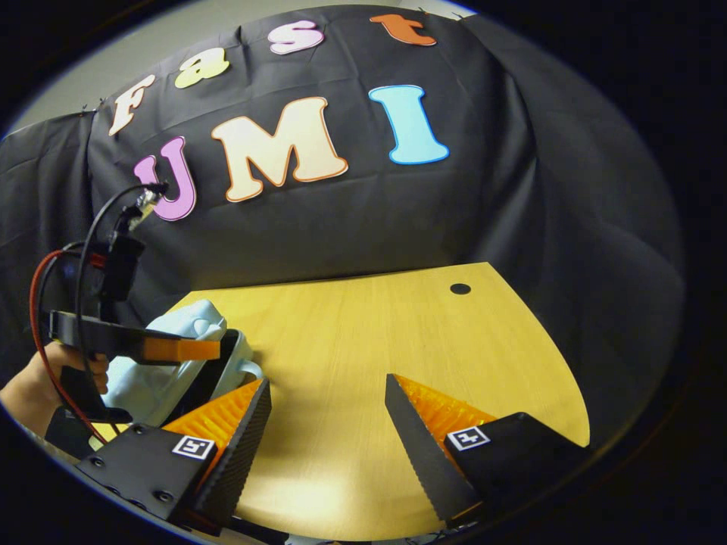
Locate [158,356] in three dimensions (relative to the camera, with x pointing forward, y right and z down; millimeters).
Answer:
(154, -187, 91)

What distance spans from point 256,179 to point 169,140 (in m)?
0.412

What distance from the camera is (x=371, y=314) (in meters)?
0.599

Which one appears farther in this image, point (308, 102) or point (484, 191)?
point (484, 191)

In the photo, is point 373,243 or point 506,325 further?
point 373,243

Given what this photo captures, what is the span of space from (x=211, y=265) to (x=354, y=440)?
0.777 m

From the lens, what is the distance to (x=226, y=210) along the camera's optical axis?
662 mm

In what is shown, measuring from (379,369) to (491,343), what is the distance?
0.245m

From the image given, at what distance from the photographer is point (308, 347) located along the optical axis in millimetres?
504

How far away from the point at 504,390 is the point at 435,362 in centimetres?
15.5

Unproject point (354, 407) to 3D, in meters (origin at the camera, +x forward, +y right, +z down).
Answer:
(0.352, -0.007, 0.256)

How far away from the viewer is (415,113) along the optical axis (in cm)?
58.4

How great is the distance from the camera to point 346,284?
75.7 centimetres

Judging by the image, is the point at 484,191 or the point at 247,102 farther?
the point at 484,191

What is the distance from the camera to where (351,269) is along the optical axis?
79.2 centimetres

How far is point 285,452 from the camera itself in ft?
0.867

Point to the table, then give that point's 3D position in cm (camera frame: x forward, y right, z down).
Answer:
(369, 341), at (50.9, 1.6, 16.7)

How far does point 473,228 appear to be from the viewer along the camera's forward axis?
2.503 ft

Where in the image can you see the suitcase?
[157, 378]
